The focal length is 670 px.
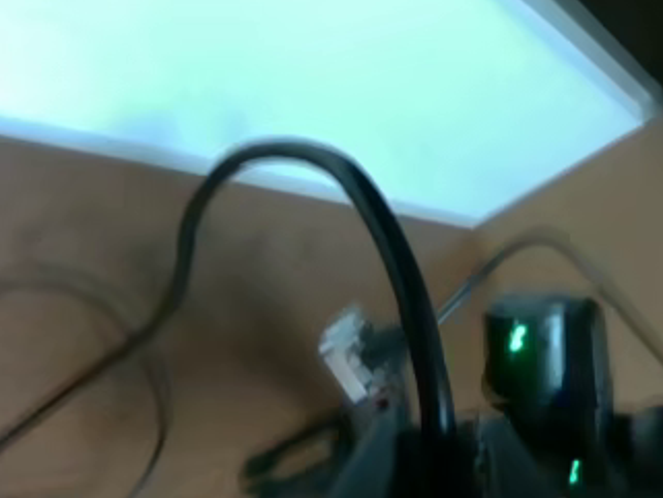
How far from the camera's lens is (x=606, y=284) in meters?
1.033

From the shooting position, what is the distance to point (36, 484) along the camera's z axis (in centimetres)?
49.5

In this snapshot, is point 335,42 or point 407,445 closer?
point 407,445

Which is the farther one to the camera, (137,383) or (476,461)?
(137,383)

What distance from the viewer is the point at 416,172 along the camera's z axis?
92.6 cm

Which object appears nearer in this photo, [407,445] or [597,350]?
[407,445]

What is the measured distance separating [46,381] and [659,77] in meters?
0.898

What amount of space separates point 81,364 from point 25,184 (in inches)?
6.24

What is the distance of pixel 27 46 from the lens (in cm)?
52.0

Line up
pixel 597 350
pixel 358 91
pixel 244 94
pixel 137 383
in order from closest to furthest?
pixel 597 350, pixel 137 383, pixel 244 94, pixel 358 91

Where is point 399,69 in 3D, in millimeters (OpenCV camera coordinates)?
(72, -186, 685)

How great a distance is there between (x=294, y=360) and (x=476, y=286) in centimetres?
48.0

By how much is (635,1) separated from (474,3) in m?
0.309

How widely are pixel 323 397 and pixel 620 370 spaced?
537 mm

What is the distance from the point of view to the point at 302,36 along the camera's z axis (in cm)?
59.5

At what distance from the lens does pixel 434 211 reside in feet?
3.556

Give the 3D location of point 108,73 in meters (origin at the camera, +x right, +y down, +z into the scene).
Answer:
(-0.177, -0.143, 0.572)

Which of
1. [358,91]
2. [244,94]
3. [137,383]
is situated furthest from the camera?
[358,91]

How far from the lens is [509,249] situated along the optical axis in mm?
1152

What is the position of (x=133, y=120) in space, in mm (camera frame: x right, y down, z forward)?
(-176, -117, 642)

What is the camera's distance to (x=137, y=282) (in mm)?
633

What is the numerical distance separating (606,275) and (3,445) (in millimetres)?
857

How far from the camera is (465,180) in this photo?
1006mm
